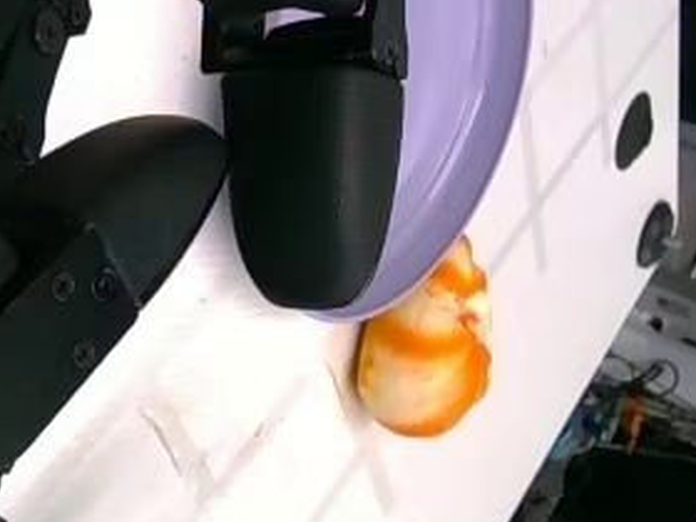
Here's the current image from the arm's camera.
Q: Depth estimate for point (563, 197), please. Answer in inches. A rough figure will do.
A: About 26 in
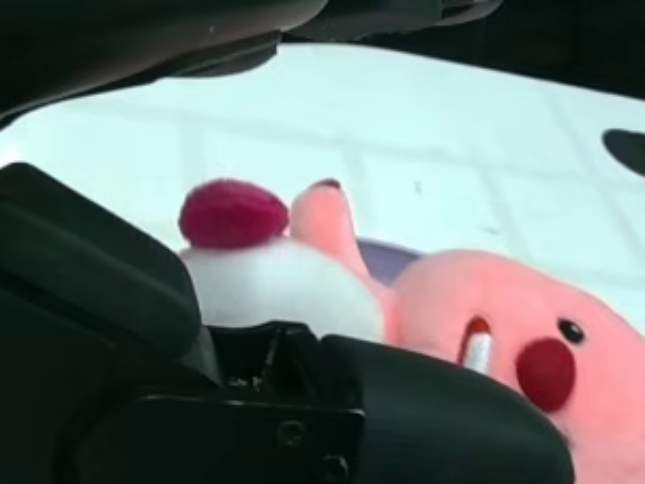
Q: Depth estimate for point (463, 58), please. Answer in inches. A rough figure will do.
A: About 35 in
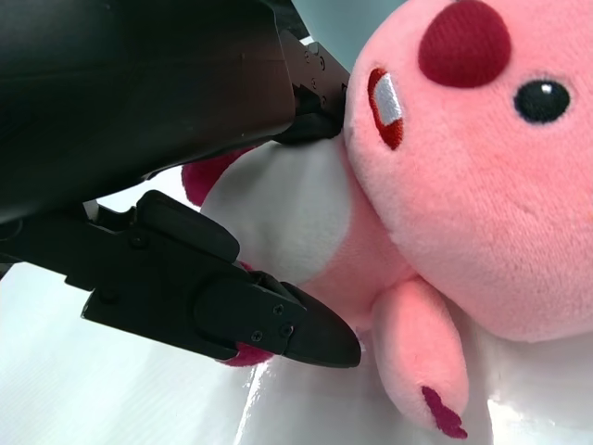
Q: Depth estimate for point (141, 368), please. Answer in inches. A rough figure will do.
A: About 8 in
